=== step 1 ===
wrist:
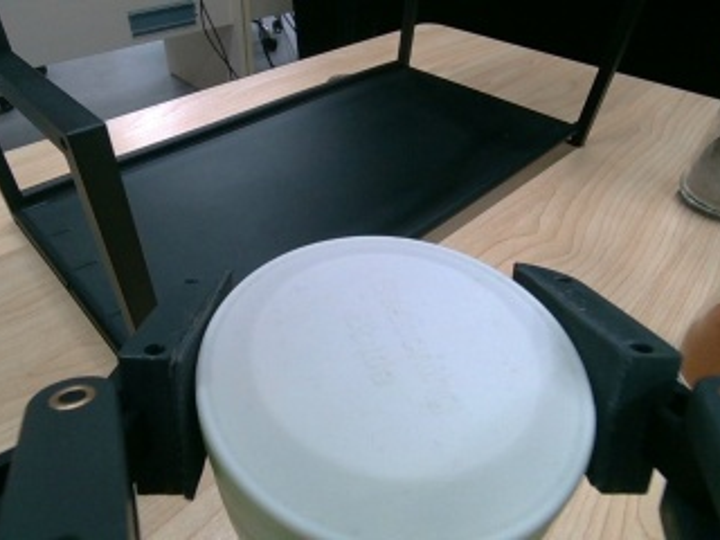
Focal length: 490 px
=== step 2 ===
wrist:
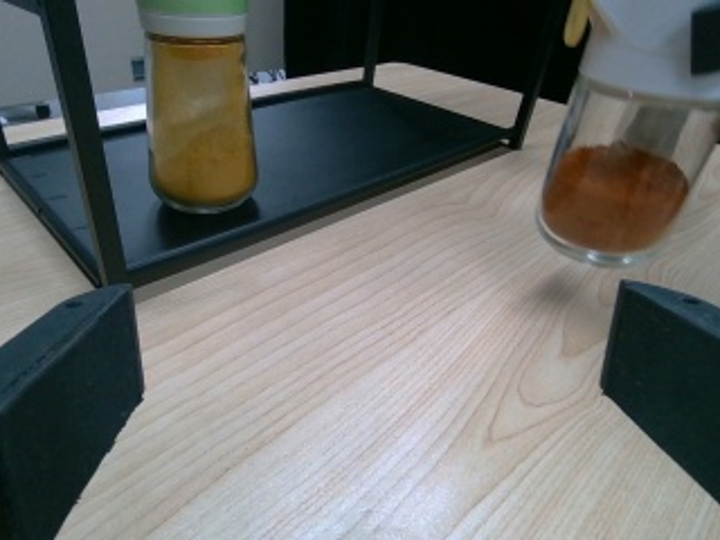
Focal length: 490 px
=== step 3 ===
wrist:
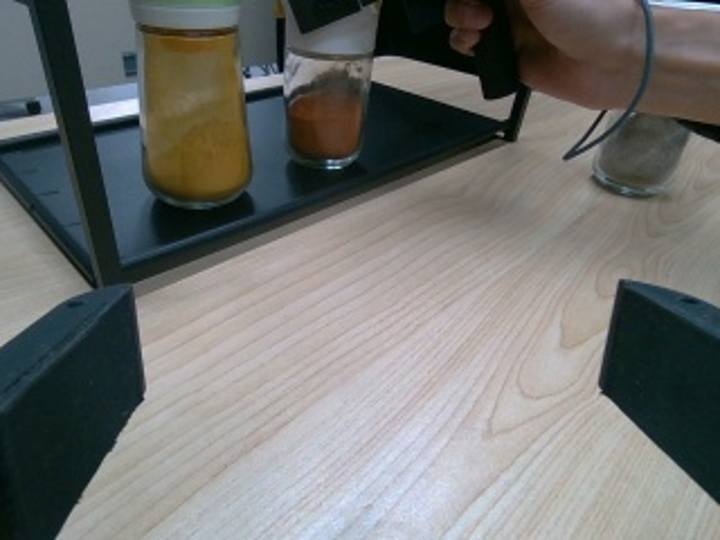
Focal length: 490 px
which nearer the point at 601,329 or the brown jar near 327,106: the point at 601,329
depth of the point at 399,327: 25.0 cm
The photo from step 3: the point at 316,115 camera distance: 33.9 cm
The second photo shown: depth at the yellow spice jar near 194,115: 26.6 cm
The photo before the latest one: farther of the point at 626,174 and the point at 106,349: the point at 626,174
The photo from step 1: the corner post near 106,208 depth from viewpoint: 13.6 cm
